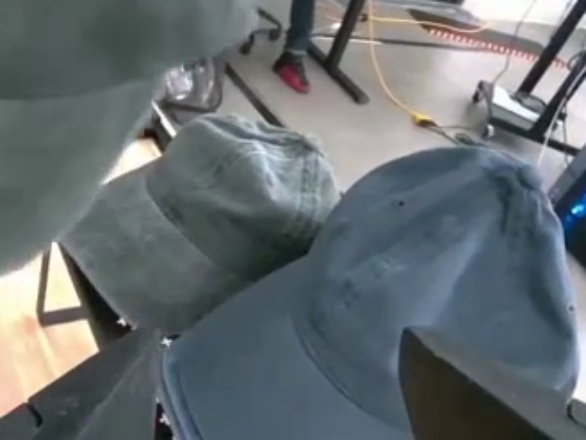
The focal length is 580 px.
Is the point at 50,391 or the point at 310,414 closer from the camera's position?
the point at 50,391

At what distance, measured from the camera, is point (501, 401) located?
76mm

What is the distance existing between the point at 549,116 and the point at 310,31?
1376 mm

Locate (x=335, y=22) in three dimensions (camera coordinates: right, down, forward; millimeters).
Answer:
(261, -1272, 3846)

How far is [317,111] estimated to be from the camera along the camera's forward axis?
9.855ft

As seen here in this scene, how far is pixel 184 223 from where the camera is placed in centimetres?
41.9

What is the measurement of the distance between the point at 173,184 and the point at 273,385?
0.181 metres

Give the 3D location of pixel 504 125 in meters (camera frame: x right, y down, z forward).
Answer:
(1.145, -0.511, 3.319)

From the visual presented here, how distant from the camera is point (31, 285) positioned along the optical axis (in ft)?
1.869

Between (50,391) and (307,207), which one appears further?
(307,207)

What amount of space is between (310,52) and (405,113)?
689mm

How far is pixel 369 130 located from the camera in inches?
118.61

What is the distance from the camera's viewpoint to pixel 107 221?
16.02 inches

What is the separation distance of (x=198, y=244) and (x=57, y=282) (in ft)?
0.861

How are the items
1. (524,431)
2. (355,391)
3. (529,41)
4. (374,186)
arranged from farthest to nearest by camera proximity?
1. (529,41)
2. (374,186)
3. (355,391)
4. (524,431)

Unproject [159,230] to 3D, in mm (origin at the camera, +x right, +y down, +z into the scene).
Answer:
(-98, 8, 414)

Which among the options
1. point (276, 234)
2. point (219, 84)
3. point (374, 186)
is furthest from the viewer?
point (219, 84)

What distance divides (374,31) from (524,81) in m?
1.121

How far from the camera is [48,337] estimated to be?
0.531 m

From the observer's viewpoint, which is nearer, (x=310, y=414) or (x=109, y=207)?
(x=310, y=414)

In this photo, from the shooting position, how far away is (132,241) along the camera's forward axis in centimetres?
40.7

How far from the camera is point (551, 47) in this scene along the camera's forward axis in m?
3.455

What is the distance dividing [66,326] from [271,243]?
0.272 metres
